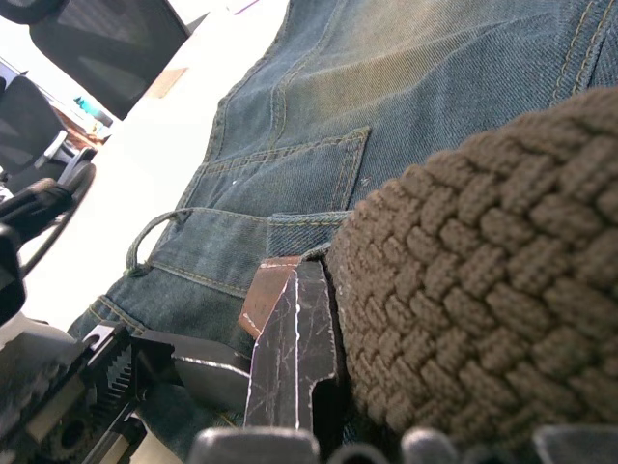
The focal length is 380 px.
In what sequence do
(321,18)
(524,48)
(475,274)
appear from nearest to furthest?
(475,274) → (524,48) → (321,18)

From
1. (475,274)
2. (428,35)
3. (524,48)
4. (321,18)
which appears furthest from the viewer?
(321,18)

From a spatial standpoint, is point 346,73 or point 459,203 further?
point 346,73

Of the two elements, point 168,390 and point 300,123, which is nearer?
point 168,390

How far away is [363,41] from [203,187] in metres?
0.158

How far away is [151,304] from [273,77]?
0.208 m

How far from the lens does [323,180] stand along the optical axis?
0.645 feet

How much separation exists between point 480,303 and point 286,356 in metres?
0.033

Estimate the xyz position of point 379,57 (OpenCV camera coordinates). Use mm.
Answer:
(44, -107, 234)

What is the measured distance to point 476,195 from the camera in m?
0.063

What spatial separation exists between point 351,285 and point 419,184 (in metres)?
0.022

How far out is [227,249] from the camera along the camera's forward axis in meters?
0.210

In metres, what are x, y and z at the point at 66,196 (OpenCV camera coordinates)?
(-0.114, -0.015, 0.175)

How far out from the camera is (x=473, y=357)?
5.7 centimetres

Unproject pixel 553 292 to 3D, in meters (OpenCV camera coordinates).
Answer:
(0.033, 0.009, 0.050)

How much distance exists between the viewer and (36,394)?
0.111 m

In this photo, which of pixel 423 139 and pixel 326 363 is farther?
pixel 423 139

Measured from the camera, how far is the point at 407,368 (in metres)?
0.060

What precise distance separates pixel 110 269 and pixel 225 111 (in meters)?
0.171

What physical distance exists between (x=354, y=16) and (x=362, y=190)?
196 mm

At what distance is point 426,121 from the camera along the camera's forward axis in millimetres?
176

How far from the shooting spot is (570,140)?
5.4 centimetres

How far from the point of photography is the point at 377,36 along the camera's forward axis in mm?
257
